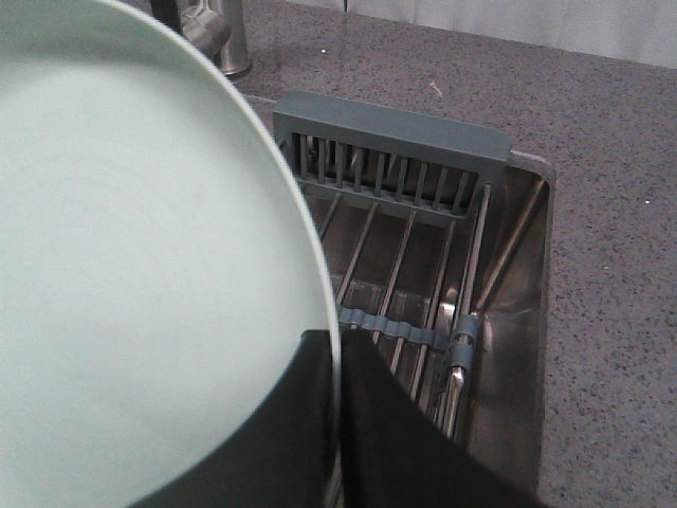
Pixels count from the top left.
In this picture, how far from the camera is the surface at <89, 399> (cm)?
Around 15 centimetres
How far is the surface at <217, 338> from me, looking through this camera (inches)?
Around 6 inches
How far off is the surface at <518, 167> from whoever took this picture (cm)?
Around 40 centimetres
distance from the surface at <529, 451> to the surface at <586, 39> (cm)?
Around 40 centimetres
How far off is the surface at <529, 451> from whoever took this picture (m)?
Around 0.25 metres
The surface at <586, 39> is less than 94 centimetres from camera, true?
Yes
